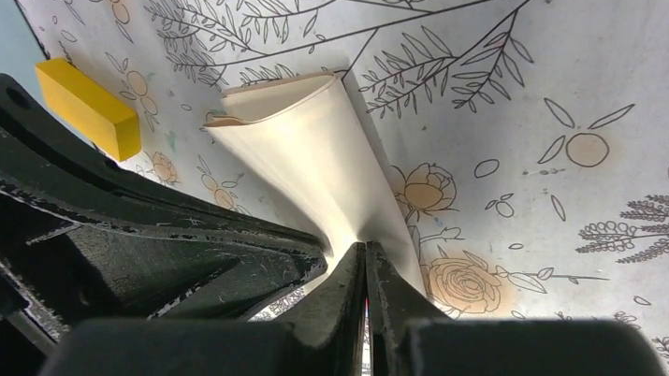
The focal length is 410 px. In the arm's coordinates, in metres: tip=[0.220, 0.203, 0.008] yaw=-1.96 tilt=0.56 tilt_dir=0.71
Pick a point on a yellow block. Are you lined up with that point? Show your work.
Yellow block: pixel (79, 101)
Spot straight below the gripper: (373, 242)
Offset right in the picture ≈ -0.142 m
Offset up in the picture ≈ 0.035 m
Picture right, in the arm's axes = (cos(yaw), sin(yaw)) = (cos(-1.96), sin(-1.96)) = (-0.379, -0.925)
Picture up, in the arm's axes = (-sin(yaw), cos(yaw)) = (0.925, -0.379)
Move = offset right × picture right + offset up × picture up = -0.142 × (-0.379, -0.925) + 0.035 × (0.925, -0.379) = (0.086, 0.118) m
Target = tip + move = (0.220, 0.203) + (0.086, 0.118) = (0.306, 0.321) m
Distance to move = √(0.086² + 0.118²) = 0.146 m
Lined up (within 0.02 m)? 0.146 ≥ 0.02, so no
